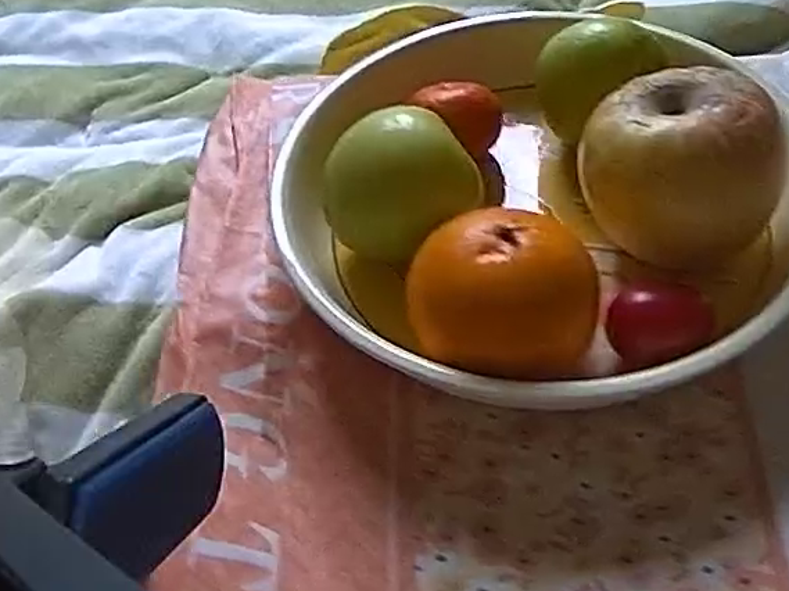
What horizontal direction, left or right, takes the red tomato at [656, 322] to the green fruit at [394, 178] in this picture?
left
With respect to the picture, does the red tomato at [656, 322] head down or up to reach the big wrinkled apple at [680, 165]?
up
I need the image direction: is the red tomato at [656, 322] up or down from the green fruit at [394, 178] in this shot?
down
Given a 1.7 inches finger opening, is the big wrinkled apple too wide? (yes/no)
yes
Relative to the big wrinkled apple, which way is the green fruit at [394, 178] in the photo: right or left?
left
